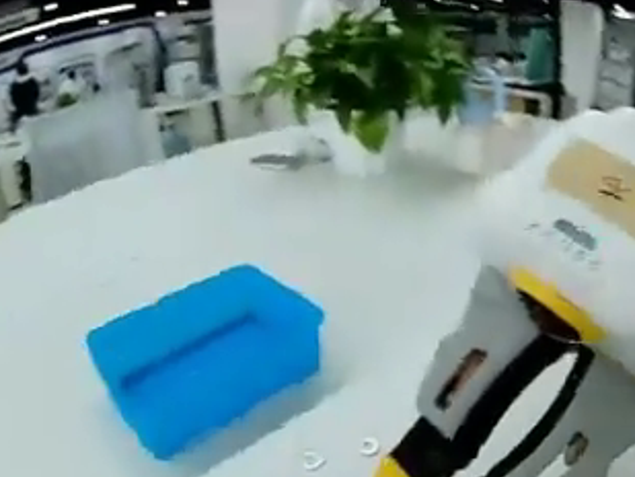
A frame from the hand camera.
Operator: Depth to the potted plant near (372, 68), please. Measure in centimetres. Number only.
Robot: 61.9
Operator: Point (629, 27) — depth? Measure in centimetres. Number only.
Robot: 383.6
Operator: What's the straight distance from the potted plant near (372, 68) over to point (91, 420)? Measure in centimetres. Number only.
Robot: 57.6
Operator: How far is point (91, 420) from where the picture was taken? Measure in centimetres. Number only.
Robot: 29.9
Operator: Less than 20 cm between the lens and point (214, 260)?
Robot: no
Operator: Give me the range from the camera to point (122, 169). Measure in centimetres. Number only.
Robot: 157.3
